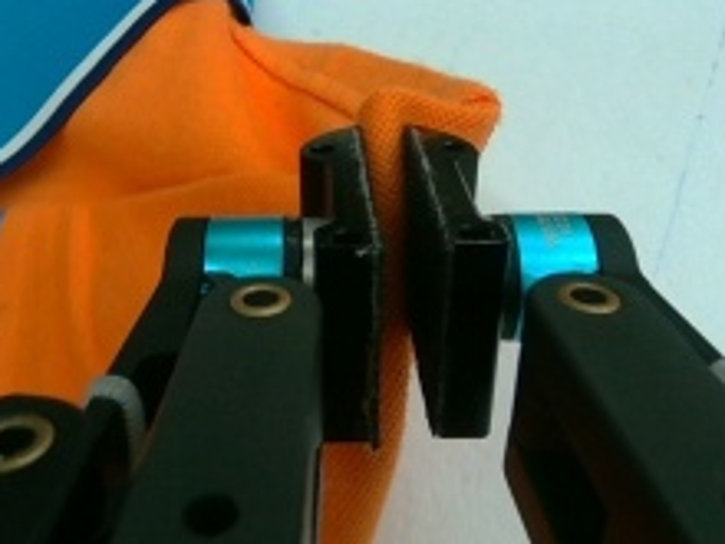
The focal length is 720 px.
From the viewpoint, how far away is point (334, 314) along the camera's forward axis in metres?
0.088

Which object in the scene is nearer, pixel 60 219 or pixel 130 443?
pixel 130 443

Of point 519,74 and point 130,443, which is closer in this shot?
point 130,443

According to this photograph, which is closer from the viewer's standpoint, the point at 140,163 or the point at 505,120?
the point at 140,163

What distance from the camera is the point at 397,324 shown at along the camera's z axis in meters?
0.110

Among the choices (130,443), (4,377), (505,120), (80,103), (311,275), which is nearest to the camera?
(130,443)

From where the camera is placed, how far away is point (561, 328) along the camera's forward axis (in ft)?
0.238

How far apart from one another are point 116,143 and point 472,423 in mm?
112

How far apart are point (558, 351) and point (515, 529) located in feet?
0.311

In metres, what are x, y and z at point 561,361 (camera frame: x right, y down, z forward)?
(0.019, 0.008, 0.070)

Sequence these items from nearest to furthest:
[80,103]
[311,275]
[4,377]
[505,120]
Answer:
[311,275], [4,377], [80,103], [505,120]

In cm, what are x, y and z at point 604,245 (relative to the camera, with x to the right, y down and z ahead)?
(3.0, -0.3, 9.0)

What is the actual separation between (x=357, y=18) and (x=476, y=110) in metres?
0.112

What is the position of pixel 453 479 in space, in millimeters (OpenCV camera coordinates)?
(19, 44, 158)

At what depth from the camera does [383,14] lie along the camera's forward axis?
0.748 ft

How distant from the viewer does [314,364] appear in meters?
0.066

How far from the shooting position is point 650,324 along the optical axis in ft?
0.241

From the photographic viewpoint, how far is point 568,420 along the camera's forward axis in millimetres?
69

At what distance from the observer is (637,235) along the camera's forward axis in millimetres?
187

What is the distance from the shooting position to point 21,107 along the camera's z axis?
0.169 m

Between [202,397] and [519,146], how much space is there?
0.158 m

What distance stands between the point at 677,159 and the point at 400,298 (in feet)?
0.409
